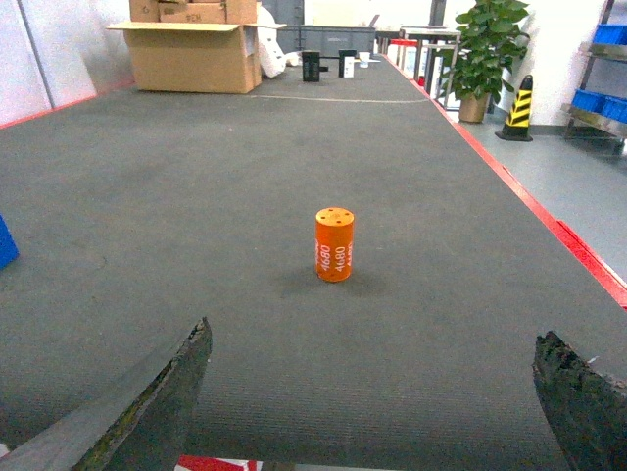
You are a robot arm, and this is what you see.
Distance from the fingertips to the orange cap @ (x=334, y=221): 14.2 in.
